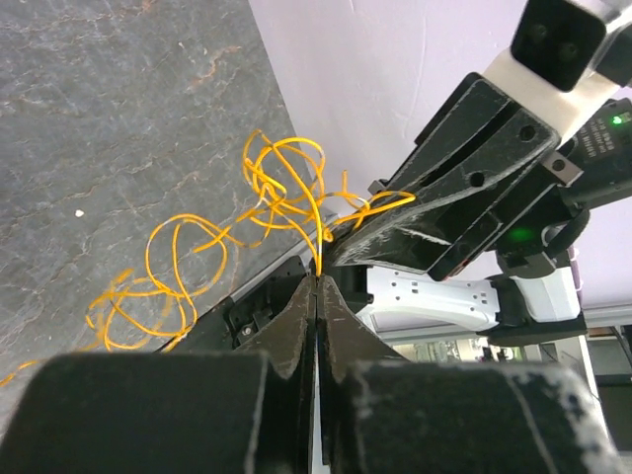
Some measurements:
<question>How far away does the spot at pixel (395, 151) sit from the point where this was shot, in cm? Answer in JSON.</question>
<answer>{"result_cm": 72.2}</answer>
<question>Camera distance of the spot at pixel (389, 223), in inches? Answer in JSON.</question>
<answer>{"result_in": 7.1}</answer>
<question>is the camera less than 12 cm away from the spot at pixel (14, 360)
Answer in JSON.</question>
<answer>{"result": false}</answer>
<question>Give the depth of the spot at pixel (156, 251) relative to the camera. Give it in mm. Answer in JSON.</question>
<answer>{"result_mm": 409}</answer>
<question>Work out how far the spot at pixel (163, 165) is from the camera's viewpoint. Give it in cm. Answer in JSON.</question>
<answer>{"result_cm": 44.1}</answer>
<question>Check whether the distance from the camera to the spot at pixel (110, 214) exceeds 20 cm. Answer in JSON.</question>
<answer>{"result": true}</answer>
